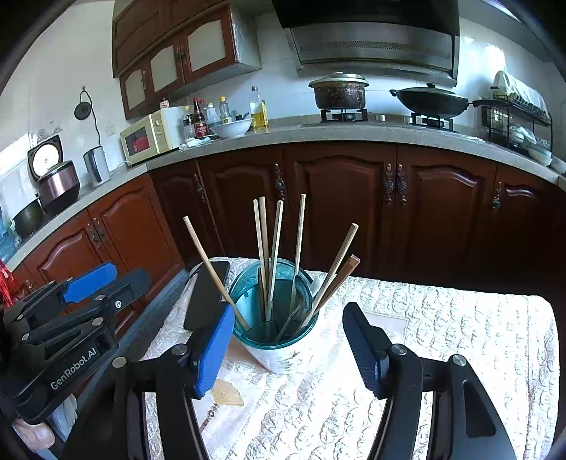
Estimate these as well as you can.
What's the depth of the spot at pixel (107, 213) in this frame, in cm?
79
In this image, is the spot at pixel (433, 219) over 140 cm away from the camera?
No
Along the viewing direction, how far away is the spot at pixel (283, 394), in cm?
27
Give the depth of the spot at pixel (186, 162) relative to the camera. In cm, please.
87
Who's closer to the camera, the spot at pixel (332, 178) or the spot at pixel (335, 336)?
spot at pixel (335, 336)
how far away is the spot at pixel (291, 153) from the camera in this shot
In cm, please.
71
